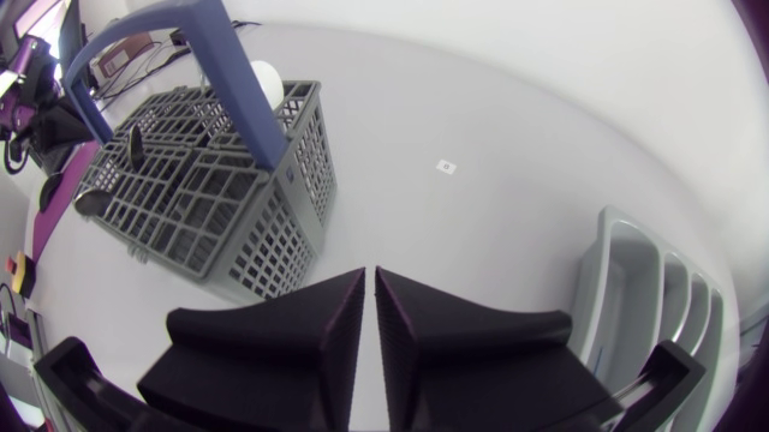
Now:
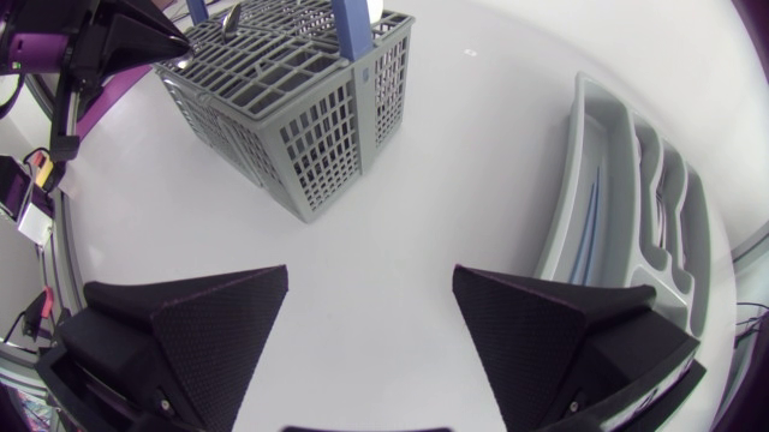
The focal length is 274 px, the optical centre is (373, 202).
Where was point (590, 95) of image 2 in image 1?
[617, 237]
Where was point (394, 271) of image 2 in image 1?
out of view
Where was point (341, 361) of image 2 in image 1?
out of view
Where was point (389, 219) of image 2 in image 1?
out of view
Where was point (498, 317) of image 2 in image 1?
on the gripper
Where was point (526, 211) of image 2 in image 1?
out of view
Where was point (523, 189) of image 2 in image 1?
hidden
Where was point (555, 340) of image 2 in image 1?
on the gripper
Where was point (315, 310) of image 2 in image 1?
out of view
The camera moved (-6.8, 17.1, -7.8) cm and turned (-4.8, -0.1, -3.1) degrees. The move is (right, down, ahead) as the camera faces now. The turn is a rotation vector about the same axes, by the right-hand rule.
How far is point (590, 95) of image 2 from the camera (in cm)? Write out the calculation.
In image 1: (617, 237)
Lens distortion: too large to triangulate
Depth ~ 25.6 cm
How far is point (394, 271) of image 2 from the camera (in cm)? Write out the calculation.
In image 1: out of view, so can't triangulate
Depth ~ 20.0 cm
